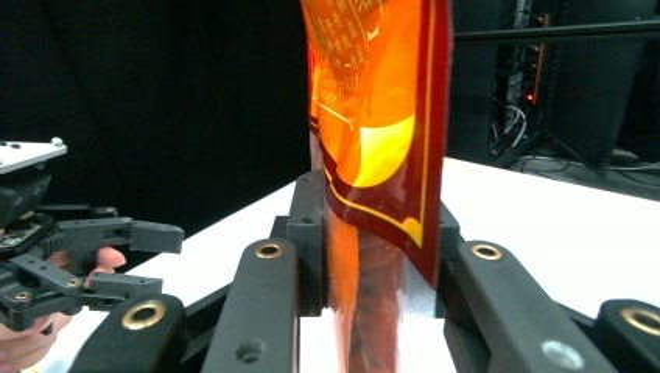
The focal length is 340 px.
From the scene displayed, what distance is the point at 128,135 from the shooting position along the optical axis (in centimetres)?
89.5

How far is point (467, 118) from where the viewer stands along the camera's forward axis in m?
1.448

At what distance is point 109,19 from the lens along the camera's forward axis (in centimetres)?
80.9

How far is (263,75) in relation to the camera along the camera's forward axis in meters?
1.138

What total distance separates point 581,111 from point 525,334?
70.44 inches

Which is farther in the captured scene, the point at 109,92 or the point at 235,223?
the point at 109,92

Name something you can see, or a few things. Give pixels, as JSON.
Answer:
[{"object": "pouch", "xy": [382, 117]}]

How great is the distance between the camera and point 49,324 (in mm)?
229

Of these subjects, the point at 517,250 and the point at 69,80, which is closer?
the point at 517,250

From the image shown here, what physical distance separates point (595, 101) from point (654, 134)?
13.99 inches

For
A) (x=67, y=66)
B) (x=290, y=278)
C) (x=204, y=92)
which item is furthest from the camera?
(x=204, y=92)

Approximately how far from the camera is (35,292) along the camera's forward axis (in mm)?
186

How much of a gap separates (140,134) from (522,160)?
68.30 inches

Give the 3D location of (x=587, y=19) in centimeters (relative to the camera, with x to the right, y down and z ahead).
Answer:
(109.8, -71.4, 142.1)

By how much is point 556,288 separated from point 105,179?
985 mm

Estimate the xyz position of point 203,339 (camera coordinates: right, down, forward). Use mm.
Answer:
(-24, 29, 65)

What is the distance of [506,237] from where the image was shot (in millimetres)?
348

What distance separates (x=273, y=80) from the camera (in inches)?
45.94
